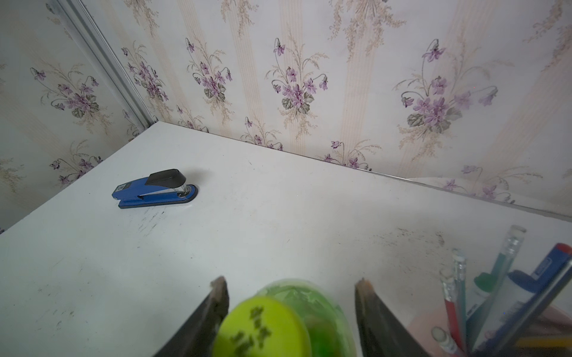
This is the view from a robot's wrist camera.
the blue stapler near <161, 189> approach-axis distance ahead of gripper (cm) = 26.1
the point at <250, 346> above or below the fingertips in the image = below
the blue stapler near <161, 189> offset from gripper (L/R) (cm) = 23.9 left
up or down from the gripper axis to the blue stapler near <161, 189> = down
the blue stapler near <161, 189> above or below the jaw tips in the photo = above
